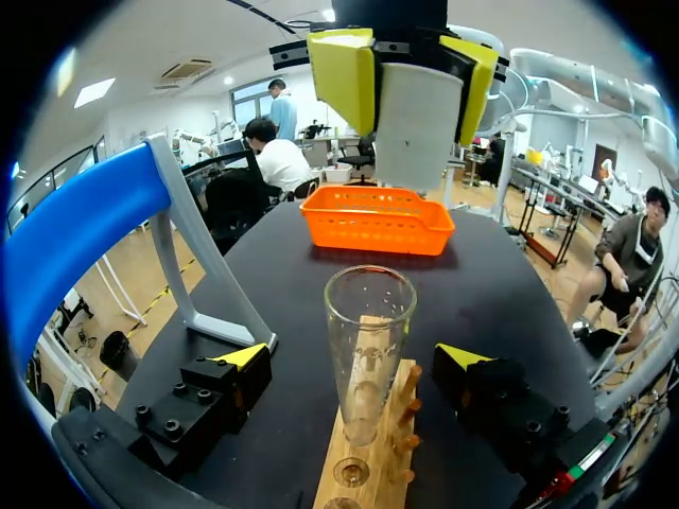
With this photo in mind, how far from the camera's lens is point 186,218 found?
164mm

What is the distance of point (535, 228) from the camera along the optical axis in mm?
2297

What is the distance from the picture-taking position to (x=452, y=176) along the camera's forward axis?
5.296 feet

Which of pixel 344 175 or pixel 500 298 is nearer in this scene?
pixel 500 298

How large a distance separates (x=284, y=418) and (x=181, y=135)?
2.753 m

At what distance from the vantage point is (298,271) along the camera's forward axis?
1.296 feet

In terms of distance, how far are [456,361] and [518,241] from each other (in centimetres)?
239.7

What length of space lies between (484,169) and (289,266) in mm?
4542

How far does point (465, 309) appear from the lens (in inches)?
12.20

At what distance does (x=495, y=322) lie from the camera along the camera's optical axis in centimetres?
28.2

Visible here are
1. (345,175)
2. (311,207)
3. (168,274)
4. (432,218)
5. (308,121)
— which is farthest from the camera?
(308,121)

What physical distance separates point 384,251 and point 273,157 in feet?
4.231

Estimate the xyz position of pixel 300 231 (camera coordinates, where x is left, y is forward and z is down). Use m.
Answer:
(0.117, 0.519, -0.079)

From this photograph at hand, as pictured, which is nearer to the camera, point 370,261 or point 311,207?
point 370,261

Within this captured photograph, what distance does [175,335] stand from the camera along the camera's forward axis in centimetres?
26.7

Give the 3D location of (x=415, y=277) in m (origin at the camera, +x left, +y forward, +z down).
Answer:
(-0.111, 0.376, 0.021)

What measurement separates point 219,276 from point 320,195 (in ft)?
1.156

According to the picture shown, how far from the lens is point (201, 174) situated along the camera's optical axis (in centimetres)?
78.0

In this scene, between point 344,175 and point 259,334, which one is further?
point 344,175

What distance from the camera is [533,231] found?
2212mm

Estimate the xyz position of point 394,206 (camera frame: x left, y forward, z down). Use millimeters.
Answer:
(-103, 514, -139)

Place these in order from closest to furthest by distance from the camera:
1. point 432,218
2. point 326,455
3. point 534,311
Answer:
point 326,455
point 534,311
point 432,218

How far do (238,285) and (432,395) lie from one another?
0.246m
